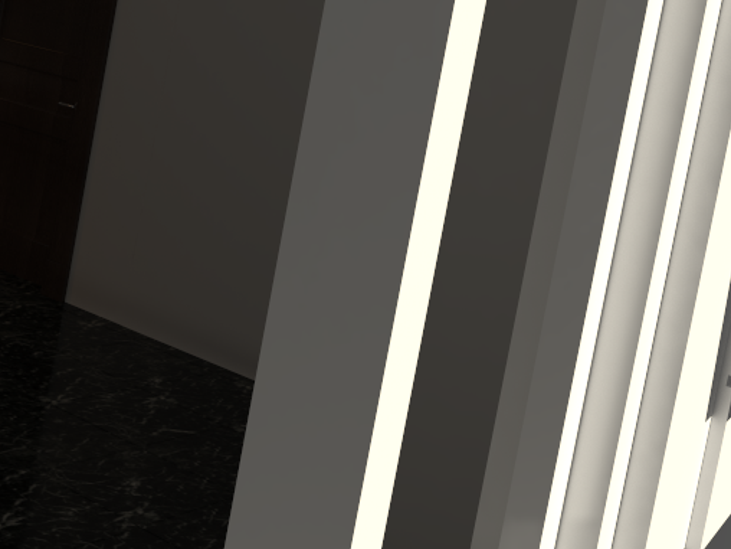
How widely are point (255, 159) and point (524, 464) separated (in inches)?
144

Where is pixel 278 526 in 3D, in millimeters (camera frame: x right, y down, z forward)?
(-91, 259, 1375)

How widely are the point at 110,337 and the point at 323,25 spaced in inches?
181

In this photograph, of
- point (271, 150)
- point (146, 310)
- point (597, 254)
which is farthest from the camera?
point (146, 310)

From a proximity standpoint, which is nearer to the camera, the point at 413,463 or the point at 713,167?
the point at 713,167

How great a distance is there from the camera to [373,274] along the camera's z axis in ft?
4.24

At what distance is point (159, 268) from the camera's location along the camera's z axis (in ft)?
19.1

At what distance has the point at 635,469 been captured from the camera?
6.61ft

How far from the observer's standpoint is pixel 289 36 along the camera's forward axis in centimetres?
532

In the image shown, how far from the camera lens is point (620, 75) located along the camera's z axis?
183cm

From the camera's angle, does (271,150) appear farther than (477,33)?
Yes

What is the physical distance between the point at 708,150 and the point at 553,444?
0.49 meters

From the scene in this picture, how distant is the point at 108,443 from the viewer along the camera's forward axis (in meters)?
4.51

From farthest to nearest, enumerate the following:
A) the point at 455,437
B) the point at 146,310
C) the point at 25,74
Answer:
the point at 25,74
the point at 146,310
the point at 455,437

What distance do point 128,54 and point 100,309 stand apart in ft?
3.95

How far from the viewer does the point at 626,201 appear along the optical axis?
6.28 feet

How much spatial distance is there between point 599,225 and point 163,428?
10.3 ft

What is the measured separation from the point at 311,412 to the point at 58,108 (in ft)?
17.1

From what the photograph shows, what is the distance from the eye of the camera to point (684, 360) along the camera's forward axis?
6.43 ft

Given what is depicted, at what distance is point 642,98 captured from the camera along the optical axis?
6.15 feet

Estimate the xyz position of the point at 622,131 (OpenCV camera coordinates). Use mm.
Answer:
(373, -206, 1840)

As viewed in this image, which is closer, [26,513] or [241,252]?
[26,513]

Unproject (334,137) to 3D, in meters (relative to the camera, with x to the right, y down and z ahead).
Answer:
(-0.03, -0.14, 1.30)
